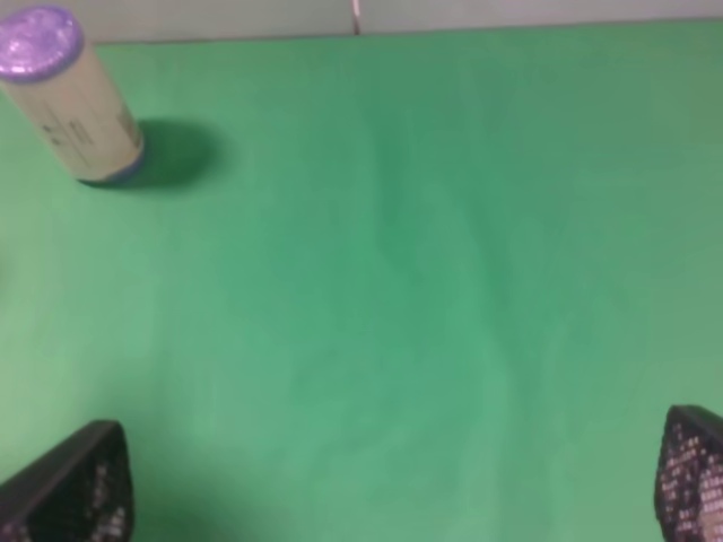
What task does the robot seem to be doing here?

Possibly reaching for an object on the table

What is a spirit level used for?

It is used to check whether a surface is perfectly horizontal or vertical.

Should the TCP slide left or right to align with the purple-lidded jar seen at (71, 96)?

left

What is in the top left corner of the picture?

A pale cylindrical container with a purple top

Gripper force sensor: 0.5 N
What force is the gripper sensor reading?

0.5 N

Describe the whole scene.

The camera looks down at a mostly empty green surface, with a pale strip running along the top edge. A pale cylindrical container with a shiny purple top stands near one corner and casts a shadow. Two dark, speckled gripper fingers show at the lower left and right edges.

